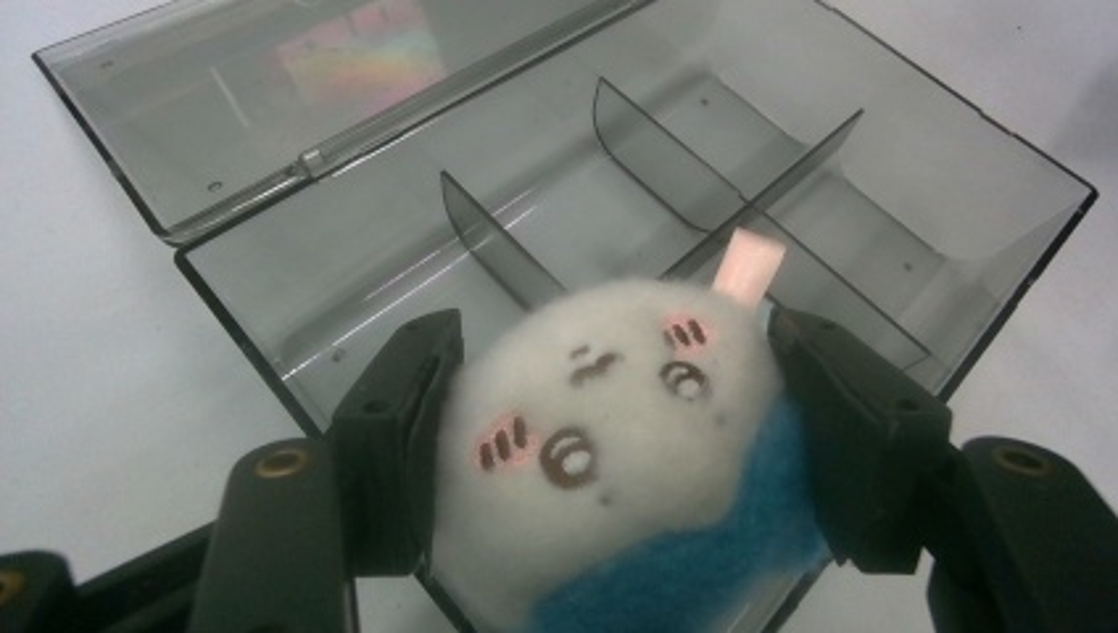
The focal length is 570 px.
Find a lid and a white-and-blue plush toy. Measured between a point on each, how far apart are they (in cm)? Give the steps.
Lid: pixel (230, 96), depth ≈ 18.4 cm
White-and-blue plush toy: pixel (623, 505), depth ≈ 6.6 cm
Difference across the image ≈ 14.7 cm
Depth difference = 18.4 - 6.6 = 11.8 cm
Straight-line distance = √(difference across the image² + depth difference²) = √(14.7² + 11.8²) = 18.9 cm
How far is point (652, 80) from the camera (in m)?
0.21
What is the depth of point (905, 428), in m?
0.06
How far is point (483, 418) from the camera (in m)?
0.07
